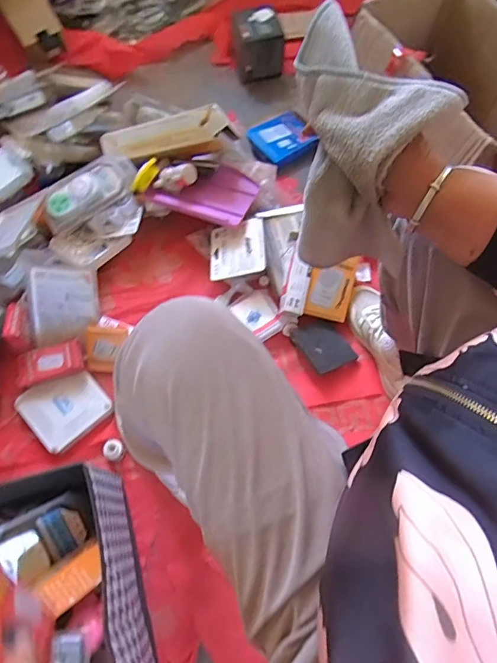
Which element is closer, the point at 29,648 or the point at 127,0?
the point at 29,648

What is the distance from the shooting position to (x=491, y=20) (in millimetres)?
786

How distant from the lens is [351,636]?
0.711 feet

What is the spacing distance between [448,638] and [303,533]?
170mm

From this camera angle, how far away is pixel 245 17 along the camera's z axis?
112.0 cm

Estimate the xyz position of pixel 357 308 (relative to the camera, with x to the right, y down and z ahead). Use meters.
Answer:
(0.212, -0.046, 0.869)

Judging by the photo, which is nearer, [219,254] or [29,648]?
[29,648]

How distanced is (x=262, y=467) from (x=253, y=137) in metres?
0.912

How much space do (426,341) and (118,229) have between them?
2.109 ft

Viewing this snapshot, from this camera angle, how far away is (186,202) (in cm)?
88.1

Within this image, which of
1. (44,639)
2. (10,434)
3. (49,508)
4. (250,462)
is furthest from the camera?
(10,434)

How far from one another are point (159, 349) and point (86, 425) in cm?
49.3

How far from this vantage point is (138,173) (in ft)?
2.892

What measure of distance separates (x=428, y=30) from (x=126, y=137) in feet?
2.026

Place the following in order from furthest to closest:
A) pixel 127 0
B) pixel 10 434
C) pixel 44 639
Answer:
pixel 127 0, pixel 10 434, pixel 44 639

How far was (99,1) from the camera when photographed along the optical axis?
1.259 meters

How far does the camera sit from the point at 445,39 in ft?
2.809

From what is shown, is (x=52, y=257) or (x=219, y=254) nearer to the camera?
(x=52, y=257)

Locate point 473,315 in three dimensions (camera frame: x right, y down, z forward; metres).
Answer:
(0.216, -0.015, 0.428)

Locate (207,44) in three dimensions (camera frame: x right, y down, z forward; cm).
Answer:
(-11.0, -78.0, 121.1)

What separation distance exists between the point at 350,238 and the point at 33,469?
65.7 cm

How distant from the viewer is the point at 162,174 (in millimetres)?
910

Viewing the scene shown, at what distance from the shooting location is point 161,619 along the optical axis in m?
0.681
